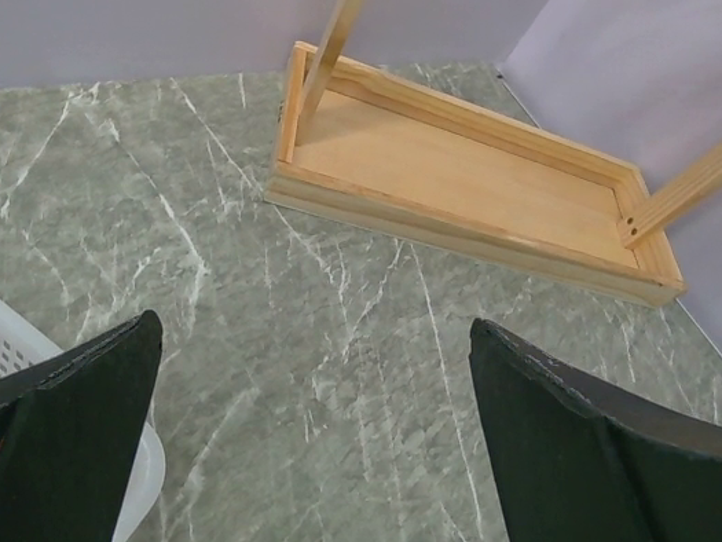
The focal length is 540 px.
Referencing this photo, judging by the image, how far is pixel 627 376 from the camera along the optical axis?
0.68m

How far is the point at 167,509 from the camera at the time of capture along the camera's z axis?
0.40 meters

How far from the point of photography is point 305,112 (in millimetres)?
612

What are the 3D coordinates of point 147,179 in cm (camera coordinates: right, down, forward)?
(-22.2, -9.5, 54.7)

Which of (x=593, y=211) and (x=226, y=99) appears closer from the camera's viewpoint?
(x=226, y=99)

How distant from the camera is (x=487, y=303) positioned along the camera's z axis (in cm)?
64.7

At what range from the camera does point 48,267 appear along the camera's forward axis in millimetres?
459

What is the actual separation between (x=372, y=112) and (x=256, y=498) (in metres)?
0.52

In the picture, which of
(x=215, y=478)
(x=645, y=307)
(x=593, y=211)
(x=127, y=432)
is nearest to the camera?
(x=127, y=432)

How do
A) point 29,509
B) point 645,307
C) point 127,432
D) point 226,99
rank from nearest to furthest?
point 29,509, point 127,432, point 226,99, point 645,307

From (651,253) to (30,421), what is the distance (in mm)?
846

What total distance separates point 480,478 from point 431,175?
1.258 ft

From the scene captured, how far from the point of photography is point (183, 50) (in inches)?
24.33

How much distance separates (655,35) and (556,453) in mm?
888

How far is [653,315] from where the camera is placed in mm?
762

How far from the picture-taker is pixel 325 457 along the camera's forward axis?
0.47 metres

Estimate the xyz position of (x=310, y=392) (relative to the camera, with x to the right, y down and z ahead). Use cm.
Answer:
(-4.8, 11.2, 49.8)

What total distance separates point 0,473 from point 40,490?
0.041ft

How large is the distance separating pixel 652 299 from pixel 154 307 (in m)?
0.64

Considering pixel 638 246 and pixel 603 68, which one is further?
pixel 603 68

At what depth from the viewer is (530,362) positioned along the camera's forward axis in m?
0.11

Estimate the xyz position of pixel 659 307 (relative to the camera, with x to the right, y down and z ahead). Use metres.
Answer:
(0.416, 0.051, 0.767)

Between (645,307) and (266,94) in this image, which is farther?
(645,307)
